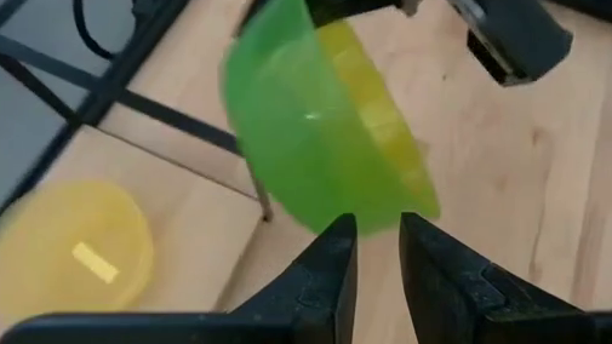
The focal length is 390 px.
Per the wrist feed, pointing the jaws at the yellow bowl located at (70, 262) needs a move down.
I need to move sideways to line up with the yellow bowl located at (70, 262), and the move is 24.4 cm left.
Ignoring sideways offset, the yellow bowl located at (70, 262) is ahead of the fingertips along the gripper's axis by 18.5 cm.
